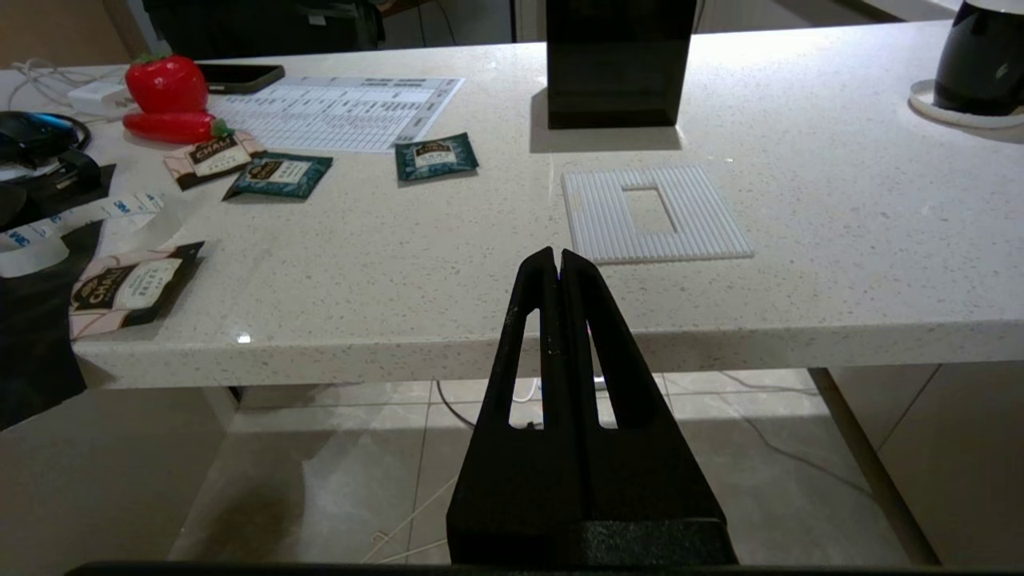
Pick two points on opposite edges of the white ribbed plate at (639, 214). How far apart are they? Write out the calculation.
Physical size ≈ 12.4 cm
Edge pixels: (568, 218), (729, 211)
Size in the image = √((729 − 568)² + (218 − 211)²) = 161 px
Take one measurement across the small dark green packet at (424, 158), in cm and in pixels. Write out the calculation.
Physical size ≈ 7.2 cm
Edge pixels: (396, 163), (473, 151)
Size in the image = √((473 − 396)² + (163 − 151)²) = 78 px
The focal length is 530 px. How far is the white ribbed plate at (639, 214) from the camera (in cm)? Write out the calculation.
Distance = focal length × physical size ÷ size in the image = 530 × 12.4 ÷ 161 = 40.8 cm
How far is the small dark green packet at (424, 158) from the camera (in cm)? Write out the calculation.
Distance = focal length × physical size ÷ size in the image = 530 × 7.2 ÷ 78 = 48.9 cm
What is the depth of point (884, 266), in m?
0.344
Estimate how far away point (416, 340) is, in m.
0.308
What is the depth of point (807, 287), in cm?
33.4
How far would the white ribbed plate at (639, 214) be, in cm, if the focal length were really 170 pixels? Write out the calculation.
Distance = focal length × physical size ÷ size in the image = 170 × 12.4 ÷ 161 = 13.1 cm
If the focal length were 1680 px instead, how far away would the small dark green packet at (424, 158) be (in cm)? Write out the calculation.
Distance = focal length × physical size ÷ size in the image = 1680 × 7.2 ÷ 78 = 155.1 cm
